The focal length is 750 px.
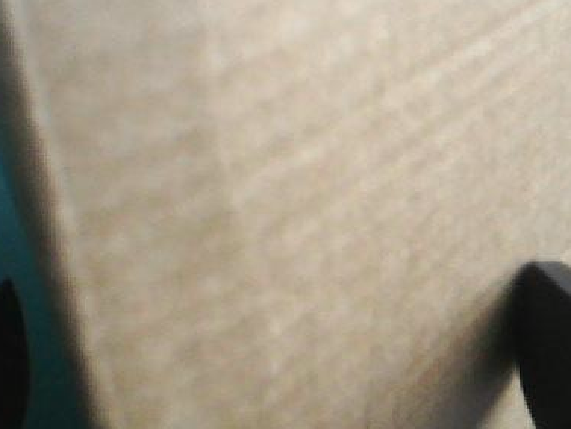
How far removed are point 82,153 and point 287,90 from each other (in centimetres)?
2.2

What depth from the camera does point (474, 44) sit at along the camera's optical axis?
9.3 centimetres

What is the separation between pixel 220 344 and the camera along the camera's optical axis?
0.08 m

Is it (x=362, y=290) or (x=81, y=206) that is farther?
(x=362, y=290)

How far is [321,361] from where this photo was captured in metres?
0.09

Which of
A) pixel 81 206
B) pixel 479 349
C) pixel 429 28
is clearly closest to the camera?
pixel 81 206

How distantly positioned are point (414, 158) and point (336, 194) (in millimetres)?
14

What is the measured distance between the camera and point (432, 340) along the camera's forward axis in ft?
0.35

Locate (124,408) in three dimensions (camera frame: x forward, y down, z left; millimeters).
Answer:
(71, 18, 15)

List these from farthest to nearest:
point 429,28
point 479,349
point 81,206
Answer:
point 479,349
point 429,28
point 81,206

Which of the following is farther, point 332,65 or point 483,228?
point 483,228

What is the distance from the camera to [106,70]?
5.9 cm

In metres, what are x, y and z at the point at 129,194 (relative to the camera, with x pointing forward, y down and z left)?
(0.064, -0.002, 0.013)

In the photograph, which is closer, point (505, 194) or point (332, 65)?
point (332, 65)

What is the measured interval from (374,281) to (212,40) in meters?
0.04

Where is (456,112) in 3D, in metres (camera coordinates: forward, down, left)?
(0.095, -0.013, -0.022)

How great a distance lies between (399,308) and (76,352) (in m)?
0.04

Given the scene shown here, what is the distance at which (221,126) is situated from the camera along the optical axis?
69 millimetres

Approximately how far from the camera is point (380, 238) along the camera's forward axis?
0.09 metres

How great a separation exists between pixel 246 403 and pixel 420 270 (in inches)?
1.20

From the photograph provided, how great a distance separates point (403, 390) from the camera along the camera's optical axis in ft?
0.34

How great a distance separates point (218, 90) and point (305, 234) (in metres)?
0.02

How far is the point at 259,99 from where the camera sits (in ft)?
0.23
